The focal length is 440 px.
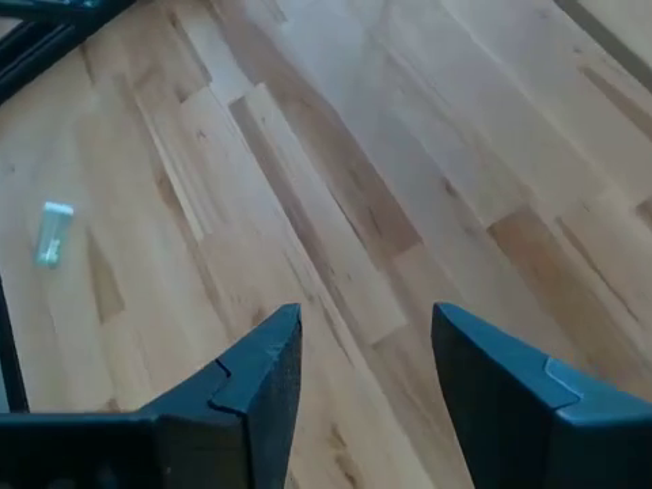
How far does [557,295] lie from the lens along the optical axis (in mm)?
313

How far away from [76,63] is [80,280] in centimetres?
27.9

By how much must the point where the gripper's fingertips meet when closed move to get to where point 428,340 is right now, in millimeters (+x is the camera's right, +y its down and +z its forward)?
(66, 54, 222)

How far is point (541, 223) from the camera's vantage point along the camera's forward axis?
328 millimetres

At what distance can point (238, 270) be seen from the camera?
39.5 cm

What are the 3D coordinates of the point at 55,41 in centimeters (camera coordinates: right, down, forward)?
(-33.1, -24.8, 53.6)

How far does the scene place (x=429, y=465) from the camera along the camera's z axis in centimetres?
31.0

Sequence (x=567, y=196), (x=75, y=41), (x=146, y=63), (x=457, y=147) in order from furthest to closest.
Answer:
(x=75, y=41) > (x=146, y=63) > (x=457, y=147) > (x=567, y=196)

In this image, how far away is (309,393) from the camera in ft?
1.141

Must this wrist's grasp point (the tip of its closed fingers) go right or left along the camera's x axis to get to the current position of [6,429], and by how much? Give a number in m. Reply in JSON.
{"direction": "left", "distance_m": 0.037}

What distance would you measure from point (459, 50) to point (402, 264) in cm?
19.7

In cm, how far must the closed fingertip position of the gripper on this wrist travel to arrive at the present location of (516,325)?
24.5

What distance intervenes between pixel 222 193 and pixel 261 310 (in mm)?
122

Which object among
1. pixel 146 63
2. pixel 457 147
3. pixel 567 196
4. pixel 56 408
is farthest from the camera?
pixel 146 63

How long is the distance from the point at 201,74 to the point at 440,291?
33.7 cm

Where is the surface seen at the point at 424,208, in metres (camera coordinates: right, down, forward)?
(0.080, -0.029, 0.358)

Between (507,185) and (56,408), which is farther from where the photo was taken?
(56,408)

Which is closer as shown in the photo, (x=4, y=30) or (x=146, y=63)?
(x=146, y=63)

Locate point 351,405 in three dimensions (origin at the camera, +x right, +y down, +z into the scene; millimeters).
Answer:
(19, 123, 336)

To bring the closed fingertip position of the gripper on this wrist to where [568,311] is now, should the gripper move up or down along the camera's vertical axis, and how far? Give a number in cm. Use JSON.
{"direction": "down", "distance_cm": 2.9}

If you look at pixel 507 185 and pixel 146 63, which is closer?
pixel 507 185

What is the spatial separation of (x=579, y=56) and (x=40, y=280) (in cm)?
55.2

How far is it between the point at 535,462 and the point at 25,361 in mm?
510

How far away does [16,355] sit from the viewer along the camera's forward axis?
1.467ft

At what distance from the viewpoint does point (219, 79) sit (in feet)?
1.507

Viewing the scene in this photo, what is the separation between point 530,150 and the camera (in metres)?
0.344

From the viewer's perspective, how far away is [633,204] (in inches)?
12.28
